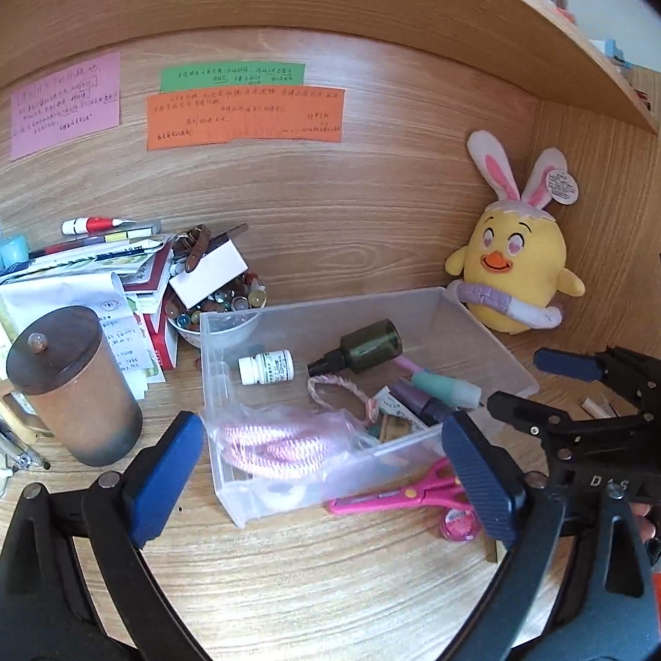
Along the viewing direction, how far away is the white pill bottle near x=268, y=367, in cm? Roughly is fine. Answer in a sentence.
The white pill bottle near x=268, y=367 lies at roughly 28 cm from the camera.
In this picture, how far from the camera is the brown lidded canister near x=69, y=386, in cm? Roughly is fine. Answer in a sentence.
Relative to the camera, the brown lidded canister near x=69, y=386 sits at a depth of 15 cm.
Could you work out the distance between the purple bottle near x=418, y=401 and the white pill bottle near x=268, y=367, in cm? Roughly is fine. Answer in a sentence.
The distance from the purple bottle near x=418, y=401 to the white pill bottle near x=268, y=367 is 14 cm.
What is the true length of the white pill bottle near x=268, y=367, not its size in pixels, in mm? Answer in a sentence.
From one end to the other, the white pill bottle near x=268, y=367 is roughly 50 mm.
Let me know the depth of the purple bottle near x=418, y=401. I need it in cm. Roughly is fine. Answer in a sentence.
The distance from the camera to the purple bottle near x=418, y=401 is 27 cm.
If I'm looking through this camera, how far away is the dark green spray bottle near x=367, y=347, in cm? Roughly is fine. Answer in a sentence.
Measured from the camera, the dark green spray bottle near x=367, y=347 is 30 cm away.
